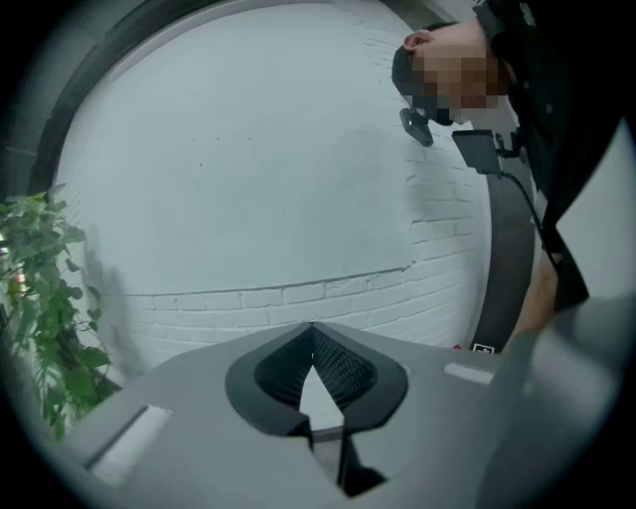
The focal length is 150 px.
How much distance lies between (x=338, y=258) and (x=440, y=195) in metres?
0.424

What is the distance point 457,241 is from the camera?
0.438 m

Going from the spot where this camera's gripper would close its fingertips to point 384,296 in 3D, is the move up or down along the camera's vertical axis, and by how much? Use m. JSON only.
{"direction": "down", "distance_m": 0.079}

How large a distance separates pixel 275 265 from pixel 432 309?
565 millimetres

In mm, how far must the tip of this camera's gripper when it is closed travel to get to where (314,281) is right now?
294

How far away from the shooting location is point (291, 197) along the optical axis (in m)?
0.363

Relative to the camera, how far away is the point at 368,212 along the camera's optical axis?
0.390 meters

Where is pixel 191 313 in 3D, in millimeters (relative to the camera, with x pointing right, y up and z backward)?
(-408, -195, -381)

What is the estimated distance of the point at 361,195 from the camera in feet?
1.251

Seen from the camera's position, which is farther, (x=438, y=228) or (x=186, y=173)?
(x=438, y=228)

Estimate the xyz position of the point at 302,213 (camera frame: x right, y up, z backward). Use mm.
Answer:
(-38, 102, -372)

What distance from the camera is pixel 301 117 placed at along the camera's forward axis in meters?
0.334

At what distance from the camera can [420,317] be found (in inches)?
17.73

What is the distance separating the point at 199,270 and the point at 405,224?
0.620m

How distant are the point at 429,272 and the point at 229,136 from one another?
0.749m

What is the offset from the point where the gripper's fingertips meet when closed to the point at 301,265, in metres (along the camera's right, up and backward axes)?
(-0.050, 0.021, -0.281)

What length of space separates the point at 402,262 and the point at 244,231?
459 mm

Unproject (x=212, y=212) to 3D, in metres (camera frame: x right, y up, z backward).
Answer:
(-0.282, 0.110, -0.346)

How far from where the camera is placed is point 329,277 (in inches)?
15.84

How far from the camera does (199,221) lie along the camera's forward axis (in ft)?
1.131

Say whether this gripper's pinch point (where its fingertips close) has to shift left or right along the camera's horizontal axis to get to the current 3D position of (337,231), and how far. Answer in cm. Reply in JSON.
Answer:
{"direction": "right", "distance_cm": 4.4}

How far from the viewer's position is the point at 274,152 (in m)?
0.342

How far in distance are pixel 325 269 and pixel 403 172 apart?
37.7 cm
